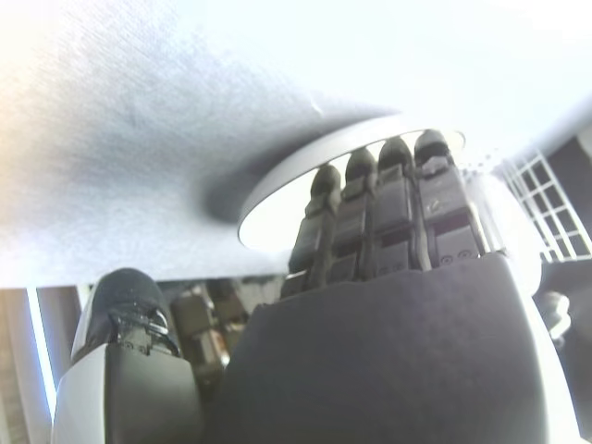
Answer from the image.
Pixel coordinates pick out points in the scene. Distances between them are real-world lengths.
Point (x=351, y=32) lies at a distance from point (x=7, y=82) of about 11.4 cm.
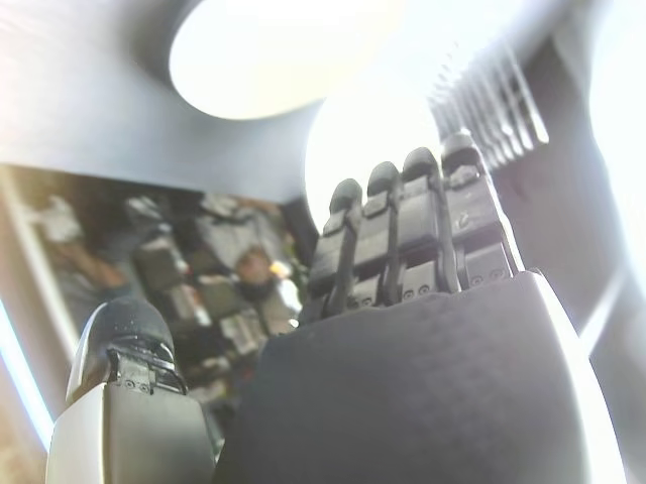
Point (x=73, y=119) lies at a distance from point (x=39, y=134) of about 3.2 cm.
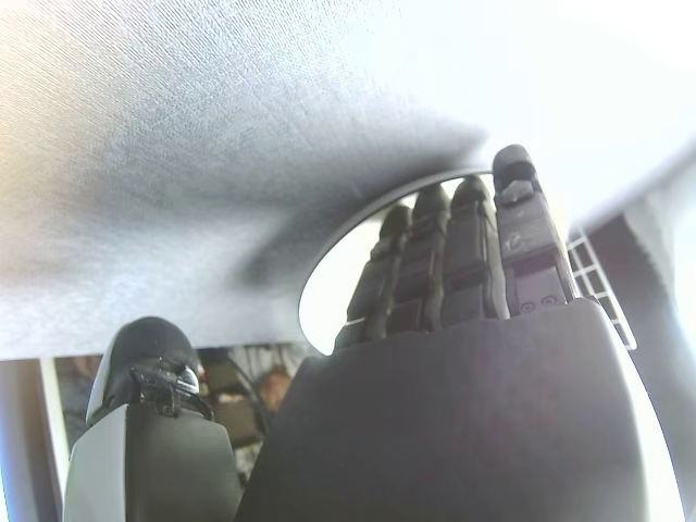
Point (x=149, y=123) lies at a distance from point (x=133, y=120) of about 0.4 cm.
